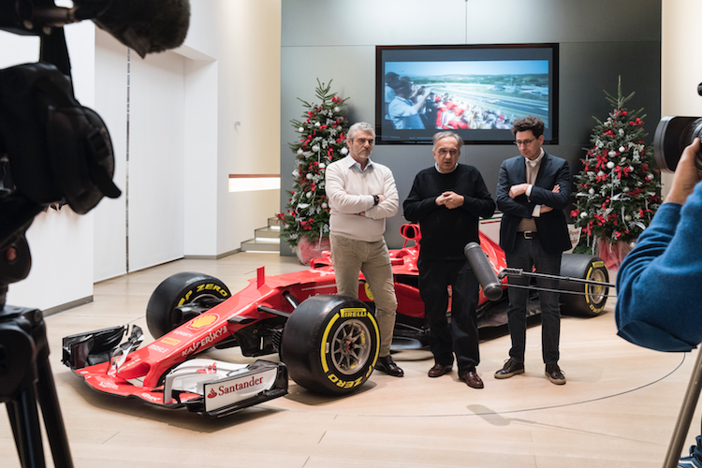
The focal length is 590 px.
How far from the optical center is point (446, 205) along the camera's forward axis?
368 cm

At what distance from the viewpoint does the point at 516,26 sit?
29.2 ft

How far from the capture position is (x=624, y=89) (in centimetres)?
876

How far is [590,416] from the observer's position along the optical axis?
3072 mm

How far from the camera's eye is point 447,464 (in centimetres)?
249

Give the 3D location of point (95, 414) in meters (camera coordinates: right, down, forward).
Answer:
(-1.30, 0.92, 3.02)

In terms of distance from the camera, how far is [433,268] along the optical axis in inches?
148

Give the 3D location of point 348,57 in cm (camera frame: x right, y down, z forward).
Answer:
(-4, -276, 923)

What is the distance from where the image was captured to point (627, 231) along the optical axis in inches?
315

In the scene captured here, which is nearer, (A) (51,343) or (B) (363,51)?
(A) (51,343)

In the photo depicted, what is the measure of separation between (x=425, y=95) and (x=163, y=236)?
446 cm

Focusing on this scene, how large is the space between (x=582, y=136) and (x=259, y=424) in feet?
24.7

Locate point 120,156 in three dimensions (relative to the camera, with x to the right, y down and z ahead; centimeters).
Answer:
(-300, -101, 768)

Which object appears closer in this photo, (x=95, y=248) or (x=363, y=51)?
(x=95, y=248)

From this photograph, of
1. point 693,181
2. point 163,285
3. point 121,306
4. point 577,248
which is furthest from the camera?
point 577,248

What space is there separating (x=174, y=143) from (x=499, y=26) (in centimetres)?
523

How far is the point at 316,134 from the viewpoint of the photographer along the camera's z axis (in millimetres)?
8836

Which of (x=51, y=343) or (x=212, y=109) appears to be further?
(x=212, y=109)

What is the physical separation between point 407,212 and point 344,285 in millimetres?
631

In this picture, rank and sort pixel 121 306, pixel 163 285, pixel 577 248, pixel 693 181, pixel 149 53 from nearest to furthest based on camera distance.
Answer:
pixel 149 53, pixel 693 181, pixel 163 285, pixel 121 306, pixel 577 248

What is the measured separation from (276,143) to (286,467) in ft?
37.7

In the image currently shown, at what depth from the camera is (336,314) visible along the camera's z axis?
3172 millimetres

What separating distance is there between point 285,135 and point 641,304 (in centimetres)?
885
